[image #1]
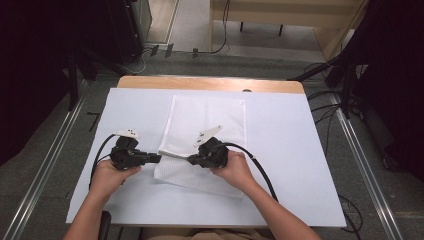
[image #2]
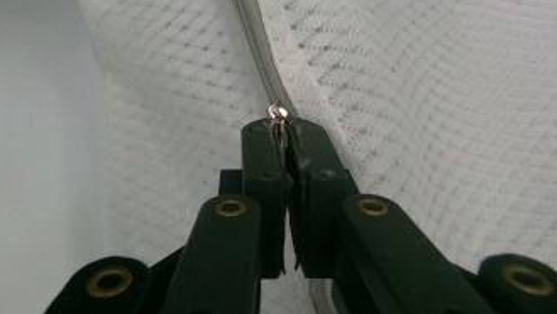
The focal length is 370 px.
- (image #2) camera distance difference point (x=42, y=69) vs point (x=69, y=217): 3.0 centimeters.
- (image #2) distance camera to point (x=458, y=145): 14.2 centimeters.
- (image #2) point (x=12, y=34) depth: 18.6 centimeters.
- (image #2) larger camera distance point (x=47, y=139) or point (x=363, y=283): Point (x=47, y=139).
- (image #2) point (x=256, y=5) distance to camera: 11.2 centimeters.
